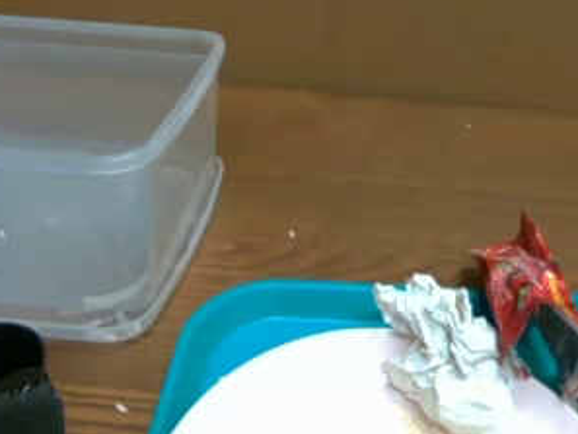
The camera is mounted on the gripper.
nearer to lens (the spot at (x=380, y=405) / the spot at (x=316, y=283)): The spot at (x=380, y=405).
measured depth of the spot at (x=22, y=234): 0.309 m.
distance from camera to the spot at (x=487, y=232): 0.416 m.
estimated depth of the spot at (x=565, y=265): 0.385 m.
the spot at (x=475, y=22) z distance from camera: 0.556 m.
